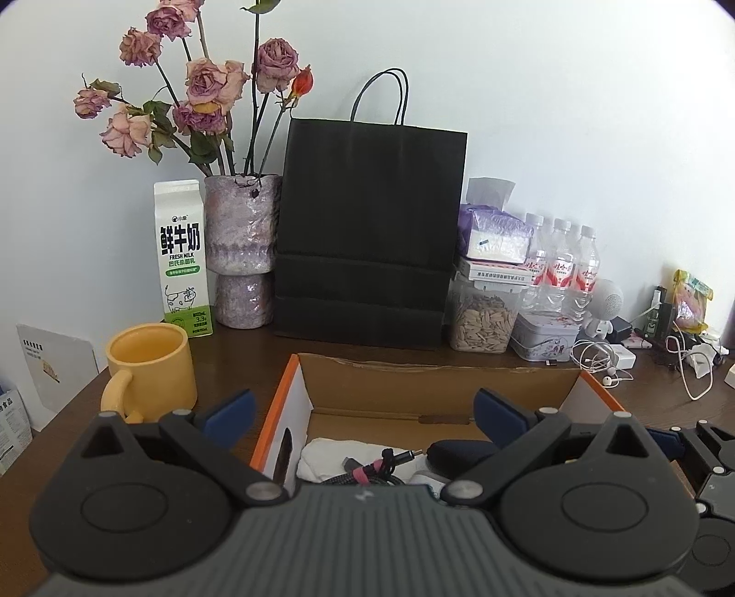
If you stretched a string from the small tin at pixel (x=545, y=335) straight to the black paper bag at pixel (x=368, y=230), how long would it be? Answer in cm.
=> Just about 32.2 centimetres.
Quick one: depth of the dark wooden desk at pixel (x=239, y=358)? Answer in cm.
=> Depth: 44.6 centimetres.
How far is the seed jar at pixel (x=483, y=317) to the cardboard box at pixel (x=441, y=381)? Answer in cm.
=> Estimated: 19.8 centimetres.
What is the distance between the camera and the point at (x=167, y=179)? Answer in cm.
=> Approximately 54.5 centimetres.
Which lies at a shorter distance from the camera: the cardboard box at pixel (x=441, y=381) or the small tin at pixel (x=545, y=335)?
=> The closer one is the cardboard box.
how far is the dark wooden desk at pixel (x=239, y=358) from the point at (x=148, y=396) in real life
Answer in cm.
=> I get 17.3 centimetres.
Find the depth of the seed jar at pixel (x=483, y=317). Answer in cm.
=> 50.0 centimetres, roughly.
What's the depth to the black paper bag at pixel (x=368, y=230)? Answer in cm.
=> Its depth is about 47.3 centimetres.
